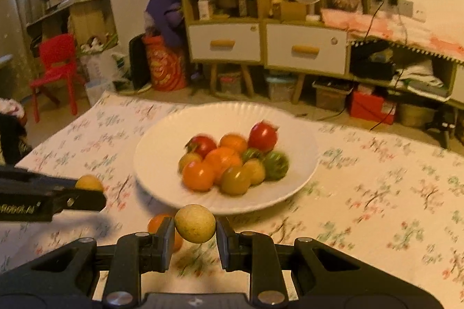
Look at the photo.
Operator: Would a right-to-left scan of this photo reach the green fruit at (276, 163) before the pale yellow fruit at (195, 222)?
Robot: Yes
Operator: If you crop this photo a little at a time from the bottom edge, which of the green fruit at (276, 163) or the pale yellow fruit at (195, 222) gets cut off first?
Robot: The pale yellow fruit
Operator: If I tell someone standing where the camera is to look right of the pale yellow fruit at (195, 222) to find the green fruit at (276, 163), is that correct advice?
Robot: Yes
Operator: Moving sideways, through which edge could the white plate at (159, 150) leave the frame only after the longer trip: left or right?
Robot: Right
